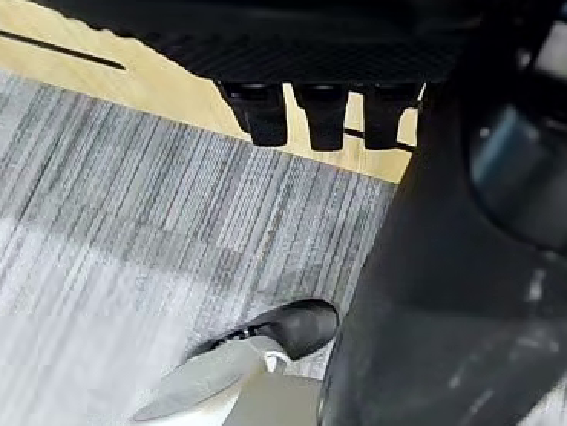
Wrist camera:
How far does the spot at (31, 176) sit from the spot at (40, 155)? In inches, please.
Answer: 1.3 inches
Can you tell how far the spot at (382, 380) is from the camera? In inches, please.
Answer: 3.0 inches
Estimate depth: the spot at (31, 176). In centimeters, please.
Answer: 70.5 centimeters
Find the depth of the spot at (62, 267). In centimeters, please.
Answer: 67.2 centimeters
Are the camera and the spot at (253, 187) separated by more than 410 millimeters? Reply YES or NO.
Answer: YES
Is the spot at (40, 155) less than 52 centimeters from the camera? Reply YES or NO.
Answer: NO
